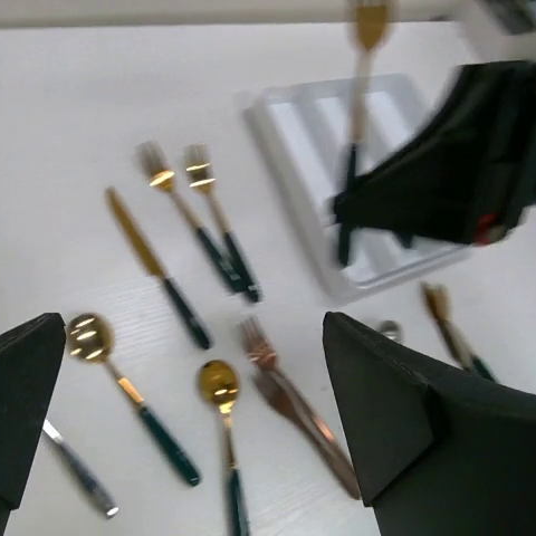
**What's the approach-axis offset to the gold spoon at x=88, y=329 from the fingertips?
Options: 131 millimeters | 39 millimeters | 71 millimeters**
131 millimeters

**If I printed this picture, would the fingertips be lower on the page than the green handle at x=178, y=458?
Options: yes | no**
no

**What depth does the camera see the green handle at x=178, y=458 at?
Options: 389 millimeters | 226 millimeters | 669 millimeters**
389 millimeters

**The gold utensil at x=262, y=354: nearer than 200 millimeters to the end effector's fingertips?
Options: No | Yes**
No

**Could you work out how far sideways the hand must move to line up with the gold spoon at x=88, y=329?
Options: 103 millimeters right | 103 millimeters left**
103 millimeters left

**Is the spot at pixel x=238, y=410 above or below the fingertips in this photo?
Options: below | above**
below

